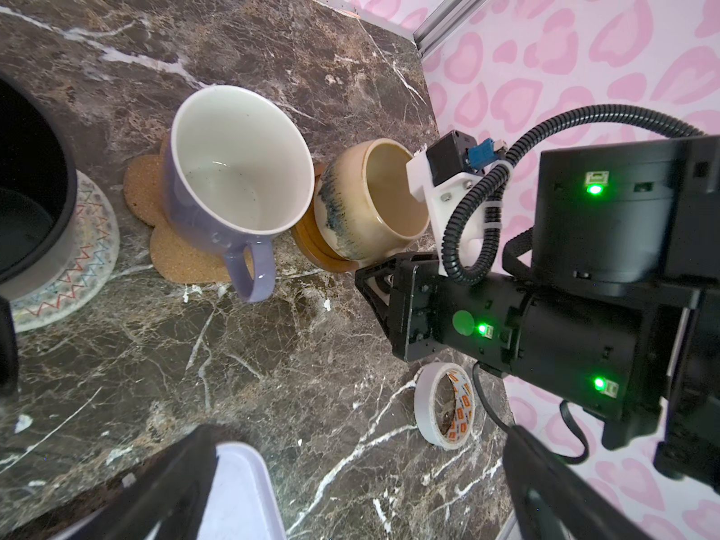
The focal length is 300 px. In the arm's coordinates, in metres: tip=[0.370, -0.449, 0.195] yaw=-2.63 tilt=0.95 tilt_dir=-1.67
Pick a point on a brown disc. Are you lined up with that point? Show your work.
Brown disc: at (310, 248)
Going straight down, the gripper lands at: (203, 394)
Error right in the image ≈ 0.077 m
Error up in the image ≈ 0.121 m
Image right, in the arm's axes = (cos(yaw), sin(yaw)) = (cos(-2.63), sin(-2.63)) = (-0.872, -0.490)
Image up, in the arm's axes = (-sin(yaw), cos(yaw)) = (0.490, -0.872)
Move = error right * image right + error up * image up = 0.077 * (-0.872, -0.490) + 0.121 * (0.490, -0.872) = (-0.008, -0.143) m
Goal = tip + move = (0.370, -0.449) + (-0.008, -0.143) = (0.362, -0.592) m
Distance to move = sqrt((-0.008)^2 + (-0.143)^2) = 0.143 m
Lined up (within 0.02 m)? 0.143 >= 0.02, so no
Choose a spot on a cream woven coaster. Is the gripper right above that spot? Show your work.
Cream woven coaster: at (86, 252)
Going straight down, the gripper lands at: (203, 394)
Error right in the image ≈ -0.082 m
Error up in the image ≈ 0.086 m
Image right, in the arm's axes = (cos(yaw), sin(yaw)) = (cos(-2.63), sin(-2.63)) = (-0.872, -0.490)
Image up, in the arm's axes = (-sin(yaw), cos(yaw)) = (0.490, -0.872)
Move = error right * image right + error up * image up = -0.082 * (-0.872, -0.490) + 0.086 * (0.490, -0.872) = (0.114, -0.035) m
Goal = tip + move = (0.370, -0.449) + (0.114, -0.035) = (0.484, -0.484) m
Distance to move = sqrt(0.114^2 + (-0.035)^2) = 0.119 m
Lined up (within 0.02 m)? 0.119 >= 0.02, so no
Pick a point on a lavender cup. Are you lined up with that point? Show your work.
Lavender cup: at (236, 178)
Going straight down, the gripper lands at: (203, 394)
Error right in the image ≈ 0.003 m
Error up in the image ≈ 0.166 m
Image right, in the arm's axes = (cos(yaw), sin(yaw)) = (cos(-2.63), sin(-2.63)) = (-0.872, -0.490)
Image up, in the arm's axes = (-sin(yaw), cos(yaw)) = (0.490, -0.872)
Move = error right * image right + error up * image up = 0.003 * (-0.872, -0.490) + 0.166 * (0.490, -0.872) = (0.079, -0.146) m
Goal = tip + move = (0.370, -0.449) + (0.079, -0.146) = (0.449, -0.595) m
Distance to move = sqrt(0.079^2 + (-0.146)^2) = 0.166 m
Lined up (within 0.02 m)? 0.166 >= 0.02, so no
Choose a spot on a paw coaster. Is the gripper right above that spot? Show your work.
Paw coaster: at (179, 261)
Going straight down, the gripper lands at: (203, 394)
Error right in the image ≈ -0.030 m
Error up in the image ≈ 0.090 m
Image right, in the arm's axes = (cos(yaw), sin(yaw)) = (cos(-2.63), sin(-2.63)) = (-0.872, -0.490)
Image up, in the arm's axes = (-sin(yaw), cos(yaw)) = (0.490, -0.872)
Move = error right * image right + error up * image up = -0.030 * (-0.872, -0.490) + 0.090 * (0.490, -0.872) = (0.070, -0.064) m
Goal = tip + move = (0.370, -0.449) + (0.070, -0.064) = (0.440, -0.513) m
Distance to move = sqrt(0.070^2 + (-0.064)^2) = 0.095 m
Lined up (within 0.02 m)? 0.095 >= 0.02, so no
